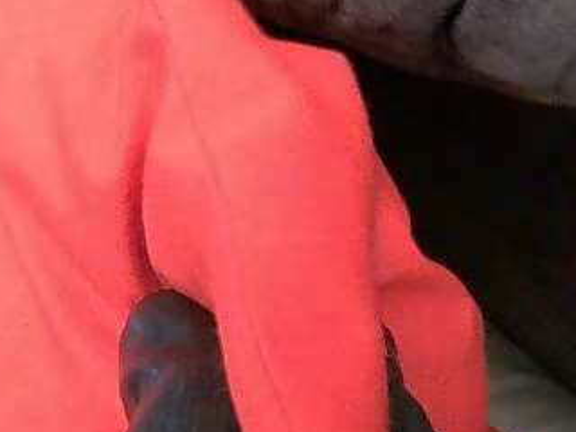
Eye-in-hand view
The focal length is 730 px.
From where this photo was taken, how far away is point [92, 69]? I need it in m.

I'd estimate 0.105 m.

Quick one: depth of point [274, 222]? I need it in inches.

It's about 2.6 in away.

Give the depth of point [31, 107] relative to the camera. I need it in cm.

Roughly 11.5 cm from the viewpoint.

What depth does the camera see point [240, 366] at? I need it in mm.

The depth is 60 mm.

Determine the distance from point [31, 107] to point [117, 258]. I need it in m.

About 0.033 m, straight-line.

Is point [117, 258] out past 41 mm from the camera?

yes

